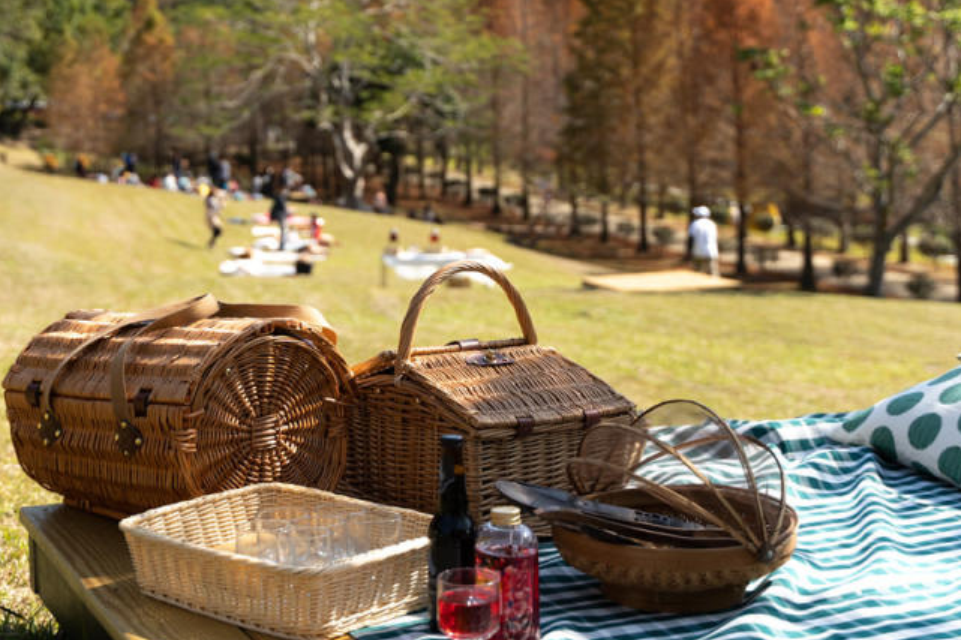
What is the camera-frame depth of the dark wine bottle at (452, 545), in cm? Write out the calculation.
Edges: (444, 434), (438, 630)
True span across the line of sight ≈ 35.3 cm
Span in pixels = √((444 − 438)² + (630 − 434)²) = 196 px
Focal length ≈ 1200 px
Distance from the camera = focal length × true span ÷ span in pixels = 1200 × 35.3 ÷ 196 = 216.1 cm
